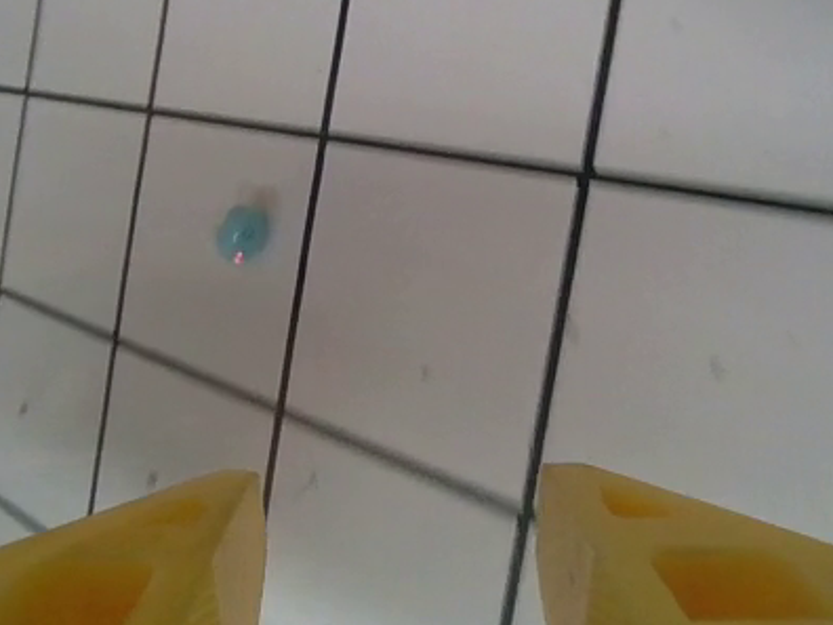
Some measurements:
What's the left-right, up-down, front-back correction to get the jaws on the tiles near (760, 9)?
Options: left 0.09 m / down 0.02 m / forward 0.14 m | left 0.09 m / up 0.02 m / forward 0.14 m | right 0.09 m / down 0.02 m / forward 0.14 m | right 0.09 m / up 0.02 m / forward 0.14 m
right 0.09 m / up 0.02 m / forward 0.14 m
